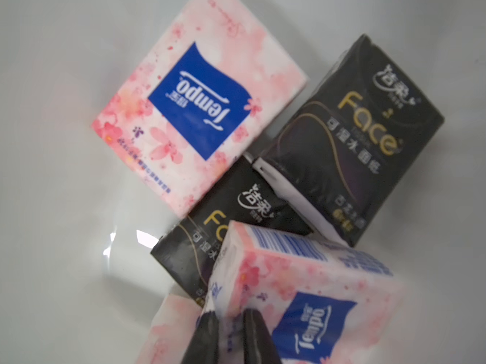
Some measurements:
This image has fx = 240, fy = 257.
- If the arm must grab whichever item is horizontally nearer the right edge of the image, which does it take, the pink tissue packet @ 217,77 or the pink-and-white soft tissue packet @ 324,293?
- The pink-and-white soft tissue packet.
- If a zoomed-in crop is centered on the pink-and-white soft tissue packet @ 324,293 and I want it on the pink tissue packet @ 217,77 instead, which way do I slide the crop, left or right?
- Left.
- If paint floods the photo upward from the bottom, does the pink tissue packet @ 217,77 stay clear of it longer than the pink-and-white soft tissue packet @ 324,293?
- Yes.
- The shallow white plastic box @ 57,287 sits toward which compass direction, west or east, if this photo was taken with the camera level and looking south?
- East.
